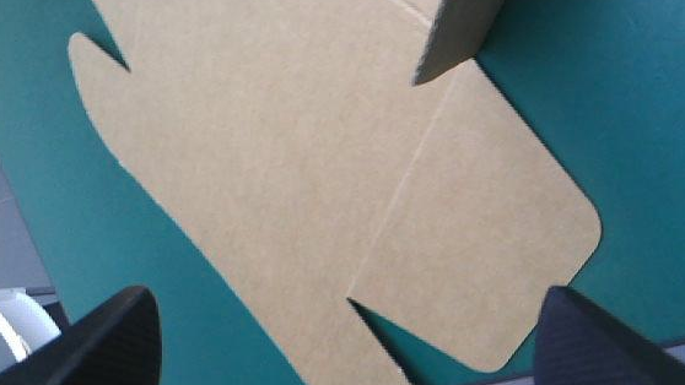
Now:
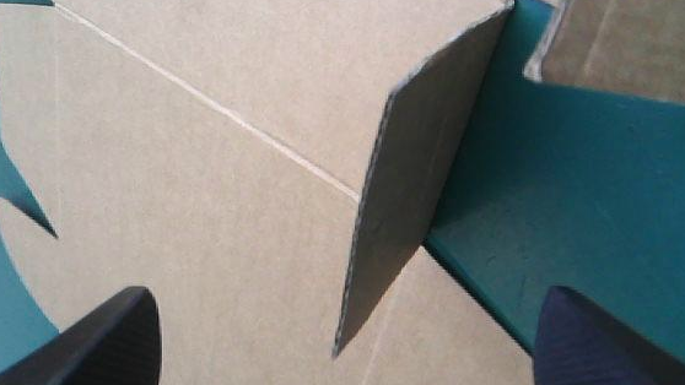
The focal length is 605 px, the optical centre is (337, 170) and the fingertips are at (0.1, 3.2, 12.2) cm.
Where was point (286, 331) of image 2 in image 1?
[338, 146]
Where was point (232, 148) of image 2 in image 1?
out of view
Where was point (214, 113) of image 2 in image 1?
out of view
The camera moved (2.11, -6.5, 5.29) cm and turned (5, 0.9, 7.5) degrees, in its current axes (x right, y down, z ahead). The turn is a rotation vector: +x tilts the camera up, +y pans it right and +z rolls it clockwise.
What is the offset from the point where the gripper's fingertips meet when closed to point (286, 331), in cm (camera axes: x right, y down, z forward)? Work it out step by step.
In image 1: (338, 146)
Lens distortion: small
Corrected for the turn = (338, 146) rotated by (-5, -0.9, -7.5) degrees = (329, 199)
Disparity in y = 199 − 331 = -132 px
Pixels from centre = 199 − 170 = 29 px
Depth = (focal length × move down − pixels from centre × move ahead) / disparity = (605 × (-6.5) − 29 × 5.29) / (-132) = (-3932.5 − 153.41) / (-132) = -4085.91 / (-132) = 31.0 cm
Right of the camera = (x − centre x) × depth / focal length = (286 − 337) × 31.0 / 605 = -2.6 cm
Down from the camera = (y − centre y) × depth / focal length = (331 − 170) × 31.0 / 605 = 8.2 cm
From the fingertips = (right, down, depth) − fingertips = (-2.6, 8.2, 31.0) − (0.1, 3.2, 12.2) = (-2.7, 5.0, 18.8) cm
Between the fingers? no
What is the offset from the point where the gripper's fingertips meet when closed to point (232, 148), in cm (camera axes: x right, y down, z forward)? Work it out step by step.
In image 1: out of view, so can't triangulate
Estimated depth ≈ 30.2 cm
Right of the camera = (x − centre x) × depth / focal length = (232 − 337) × 30.2 / 605 = -5.2 cm
Down from the camera = (y − centre y) × depth / focal length = (148 − 170) × 30.2 / 605 = -1.1 cm
From the fingertips = (right, down, depth) − fingertips = (-5.2, -1.1, 30.2) − (0.1, 3.2, 12.2) = (-5.3, -4.3, 18.0) cm
Between the fingers? no
